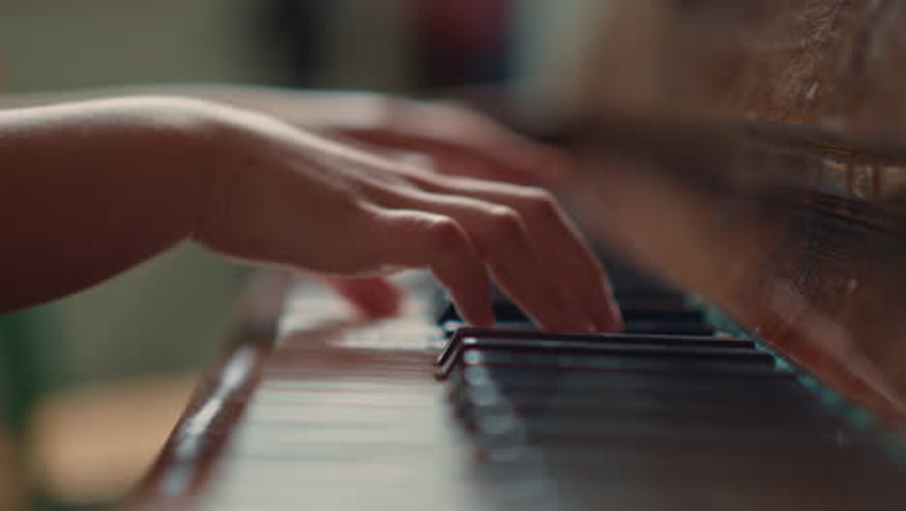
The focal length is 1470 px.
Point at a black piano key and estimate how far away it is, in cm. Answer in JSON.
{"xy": [634, 403], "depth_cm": 34.8}
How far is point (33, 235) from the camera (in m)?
0.370
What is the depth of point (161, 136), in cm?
39.2
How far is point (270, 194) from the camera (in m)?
0.391
